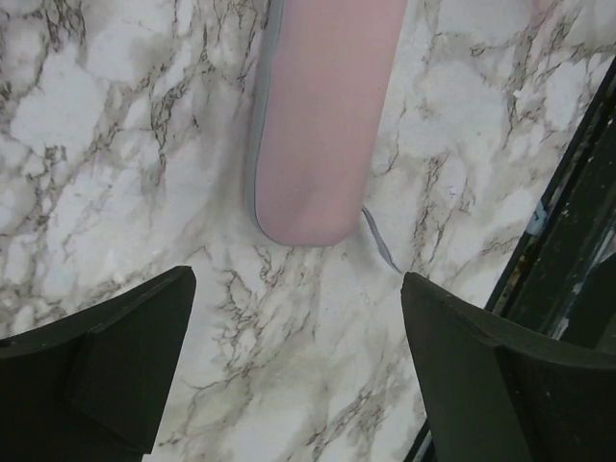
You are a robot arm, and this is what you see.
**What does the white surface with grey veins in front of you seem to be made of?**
It seems to be made of marble or a marble-look material.

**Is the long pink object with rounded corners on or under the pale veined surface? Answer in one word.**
On

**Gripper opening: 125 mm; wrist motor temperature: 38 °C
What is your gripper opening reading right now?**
125 mm

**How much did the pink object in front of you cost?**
I can't tell its price.

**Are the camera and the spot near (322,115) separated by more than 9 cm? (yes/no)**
Yes

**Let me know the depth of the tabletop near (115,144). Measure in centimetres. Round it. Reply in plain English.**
It's about 23 cm away.

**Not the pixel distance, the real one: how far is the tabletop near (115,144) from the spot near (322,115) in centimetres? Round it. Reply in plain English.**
I'd say 13 cm.

